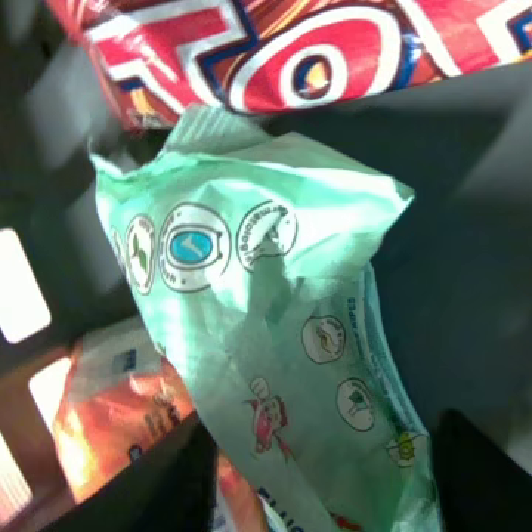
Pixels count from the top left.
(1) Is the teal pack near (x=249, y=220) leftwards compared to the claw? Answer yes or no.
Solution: Yes.
